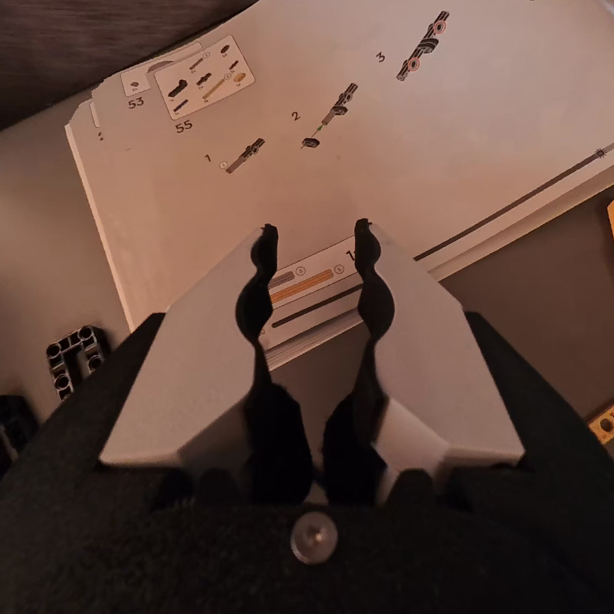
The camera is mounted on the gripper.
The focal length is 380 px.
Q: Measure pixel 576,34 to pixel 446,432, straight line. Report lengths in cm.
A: around 18.6 cm
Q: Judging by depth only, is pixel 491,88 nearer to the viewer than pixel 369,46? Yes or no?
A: yes
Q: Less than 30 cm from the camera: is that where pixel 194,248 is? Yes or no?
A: yes
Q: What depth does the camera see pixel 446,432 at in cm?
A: around 6.8 cm
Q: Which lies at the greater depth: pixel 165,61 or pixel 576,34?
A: pixel 165,61
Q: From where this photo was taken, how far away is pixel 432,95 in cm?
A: around 17.4 cm
